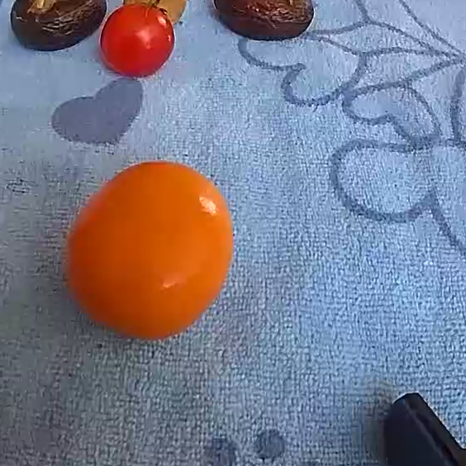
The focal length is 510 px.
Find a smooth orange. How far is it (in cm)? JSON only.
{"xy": [149, 245], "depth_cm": 10.5}
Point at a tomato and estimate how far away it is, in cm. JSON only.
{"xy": [136, 40], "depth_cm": 16.8}
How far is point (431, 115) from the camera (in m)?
0.163
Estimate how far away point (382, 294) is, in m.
0.126
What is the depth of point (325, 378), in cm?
11.4
